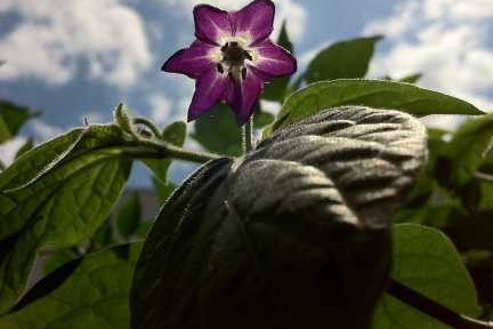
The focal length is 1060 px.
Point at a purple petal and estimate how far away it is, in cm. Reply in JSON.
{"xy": [192, 59], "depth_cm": 20.8}
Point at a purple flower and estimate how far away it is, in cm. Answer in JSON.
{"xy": [231, 57], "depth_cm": 21.6}
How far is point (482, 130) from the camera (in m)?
0.28
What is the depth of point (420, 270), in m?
0.17
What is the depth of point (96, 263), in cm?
17.2
